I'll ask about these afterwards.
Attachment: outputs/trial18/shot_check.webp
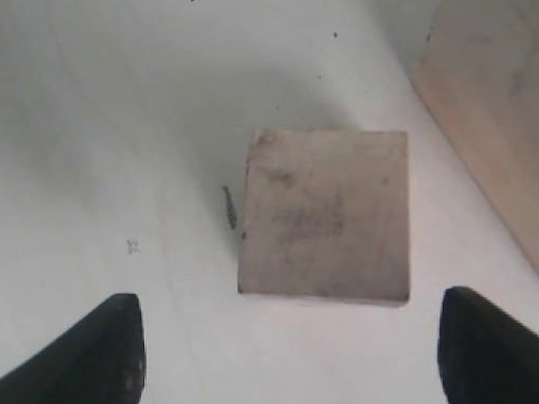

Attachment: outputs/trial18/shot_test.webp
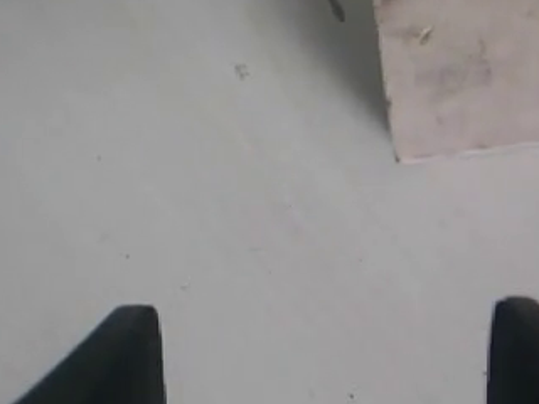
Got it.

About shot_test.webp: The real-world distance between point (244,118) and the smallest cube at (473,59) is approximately 79 mm.
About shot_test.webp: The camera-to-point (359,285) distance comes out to 225 mm.
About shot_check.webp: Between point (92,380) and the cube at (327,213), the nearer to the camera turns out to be point (92,380).
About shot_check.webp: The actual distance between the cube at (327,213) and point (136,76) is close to 95 mm.
